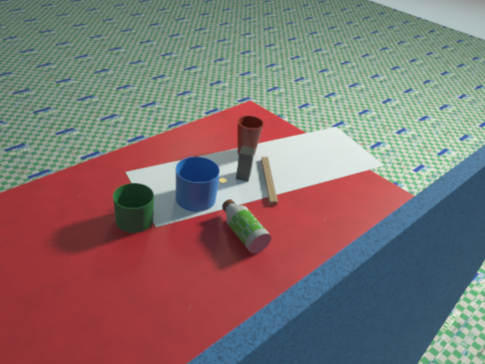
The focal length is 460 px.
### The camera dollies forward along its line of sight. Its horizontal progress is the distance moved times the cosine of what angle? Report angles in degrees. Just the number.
37

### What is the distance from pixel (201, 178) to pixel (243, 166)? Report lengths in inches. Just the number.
4

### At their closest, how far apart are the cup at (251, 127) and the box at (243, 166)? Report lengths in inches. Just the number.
2

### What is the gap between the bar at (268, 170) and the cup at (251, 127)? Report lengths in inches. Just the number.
1

